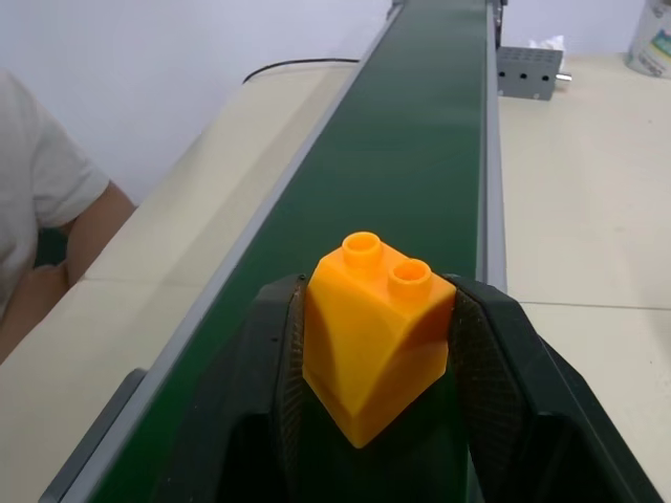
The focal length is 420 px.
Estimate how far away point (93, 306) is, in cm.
24.3
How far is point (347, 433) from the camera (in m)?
0.092
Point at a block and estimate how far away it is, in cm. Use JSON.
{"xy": [374, 333], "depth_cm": 8.5}
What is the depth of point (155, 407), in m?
0.099
